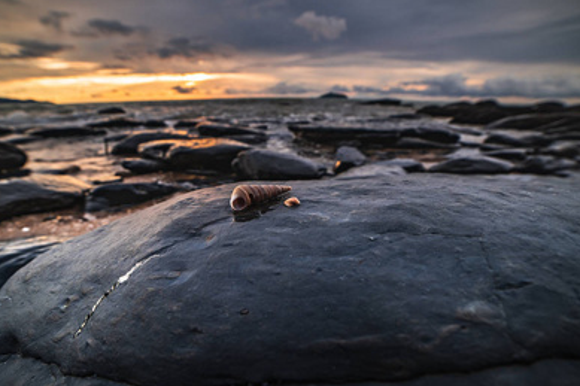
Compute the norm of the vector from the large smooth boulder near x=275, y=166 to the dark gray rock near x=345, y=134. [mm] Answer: 925
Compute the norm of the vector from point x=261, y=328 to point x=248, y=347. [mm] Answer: 19
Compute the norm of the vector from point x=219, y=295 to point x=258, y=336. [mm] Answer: 55
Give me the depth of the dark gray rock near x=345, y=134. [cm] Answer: 184.2
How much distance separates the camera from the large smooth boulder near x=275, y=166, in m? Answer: 1.019
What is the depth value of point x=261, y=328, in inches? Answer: 12.9
